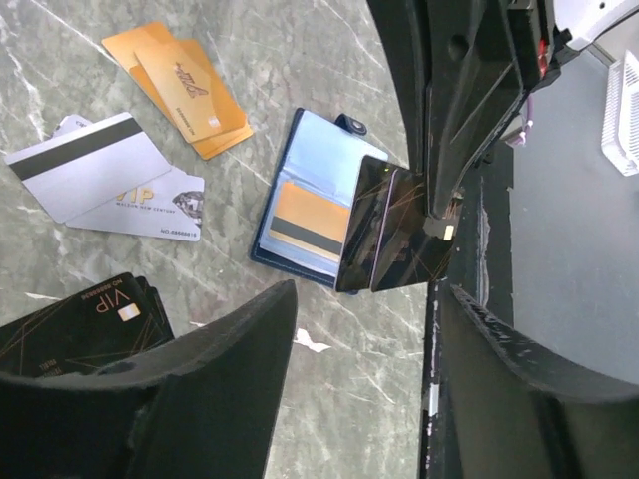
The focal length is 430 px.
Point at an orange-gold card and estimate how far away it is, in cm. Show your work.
Position in the image: (205, 112)
Endpoints: (159, 44), (219, 133)
Apparent span = √((219 − 159)² + (133 − 44)²) = 107 px
True span ≈ 8.7 cm
Distance = focal length × true span ÷ apparent span = 430 × 8.7 ÷ 107 = 35.0 cm
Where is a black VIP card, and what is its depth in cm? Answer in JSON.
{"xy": [96, 326], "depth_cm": 27.9}
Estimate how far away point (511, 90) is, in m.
0.213
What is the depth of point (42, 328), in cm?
26.4
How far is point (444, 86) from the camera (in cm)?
17.8
